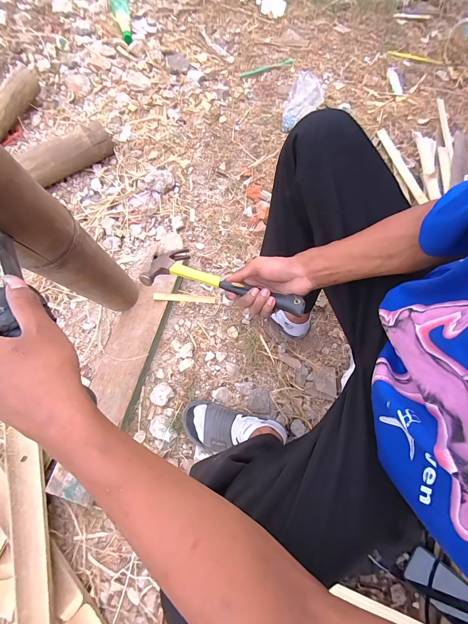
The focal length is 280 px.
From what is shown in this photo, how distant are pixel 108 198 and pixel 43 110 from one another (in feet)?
1.533

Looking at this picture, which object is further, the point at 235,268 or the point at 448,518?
the point at 235,268

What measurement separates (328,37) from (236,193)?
82.6 cm

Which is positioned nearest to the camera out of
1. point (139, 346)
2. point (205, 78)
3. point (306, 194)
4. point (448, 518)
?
point (448, 518)

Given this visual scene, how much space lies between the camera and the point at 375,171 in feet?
1.416

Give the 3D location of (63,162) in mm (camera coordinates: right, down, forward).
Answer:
(-527, -461, 874)

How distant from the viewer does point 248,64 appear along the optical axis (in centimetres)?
110.3

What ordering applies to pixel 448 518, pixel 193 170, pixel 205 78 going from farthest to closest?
1. pixel 205 78
2. pixel 193 170
3. pixel 448 518

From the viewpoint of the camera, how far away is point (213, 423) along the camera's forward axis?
67.1cm

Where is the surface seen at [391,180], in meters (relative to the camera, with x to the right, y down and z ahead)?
(0.240, -0.201, 0.434)

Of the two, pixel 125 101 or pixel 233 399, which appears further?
pixel 125 101

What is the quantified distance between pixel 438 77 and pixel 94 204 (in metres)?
1.355

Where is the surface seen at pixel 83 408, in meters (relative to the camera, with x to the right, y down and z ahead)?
(-0.110, 0.070, 0.207)

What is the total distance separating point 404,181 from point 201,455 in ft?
3.245

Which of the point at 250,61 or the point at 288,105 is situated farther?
the point at 250,61

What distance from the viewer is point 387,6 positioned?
1.190m

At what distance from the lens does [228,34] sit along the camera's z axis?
45.50 inches

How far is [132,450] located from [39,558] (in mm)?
687

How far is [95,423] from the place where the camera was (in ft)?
0.676

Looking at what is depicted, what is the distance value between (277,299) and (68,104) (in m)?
1.163

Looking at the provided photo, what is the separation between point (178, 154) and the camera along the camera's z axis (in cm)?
97.1

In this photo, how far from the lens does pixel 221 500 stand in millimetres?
225

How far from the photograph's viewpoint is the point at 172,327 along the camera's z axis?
80.3 centimetres
